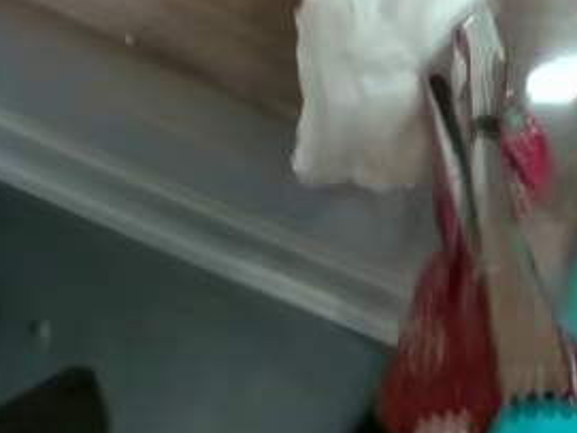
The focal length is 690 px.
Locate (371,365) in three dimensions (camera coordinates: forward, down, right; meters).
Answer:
(0.261, 0.055, 0.032)

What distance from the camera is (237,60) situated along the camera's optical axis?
240 mm

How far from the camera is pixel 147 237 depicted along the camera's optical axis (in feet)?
0.880

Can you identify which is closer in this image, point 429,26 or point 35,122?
point 429,26

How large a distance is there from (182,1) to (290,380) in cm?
14.4

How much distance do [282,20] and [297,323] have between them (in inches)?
4.33

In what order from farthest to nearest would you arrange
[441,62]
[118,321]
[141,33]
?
[118,321], [141,33], [441,62]

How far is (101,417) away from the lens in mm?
103

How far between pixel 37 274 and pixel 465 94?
0.188m

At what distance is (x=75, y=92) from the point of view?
25.8 cm

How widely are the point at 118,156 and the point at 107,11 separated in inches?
2.01

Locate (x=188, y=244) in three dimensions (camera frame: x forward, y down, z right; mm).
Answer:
(265, 10, -35)

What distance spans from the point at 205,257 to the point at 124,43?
0.266 feet

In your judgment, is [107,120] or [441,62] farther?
[107,120]

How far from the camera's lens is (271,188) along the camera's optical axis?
25.1 centimetres

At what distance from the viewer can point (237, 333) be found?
271 mm

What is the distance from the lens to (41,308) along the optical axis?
0.289 meters

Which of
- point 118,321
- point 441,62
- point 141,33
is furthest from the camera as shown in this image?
point 118,321

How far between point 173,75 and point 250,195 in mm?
49

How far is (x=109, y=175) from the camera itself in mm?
265

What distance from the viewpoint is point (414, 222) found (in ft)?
0.793

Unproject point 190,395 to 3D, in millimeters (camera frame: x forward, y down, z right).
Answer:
(284, 69, -36)

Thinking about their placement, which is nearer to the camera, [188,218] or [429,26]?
[429,26]
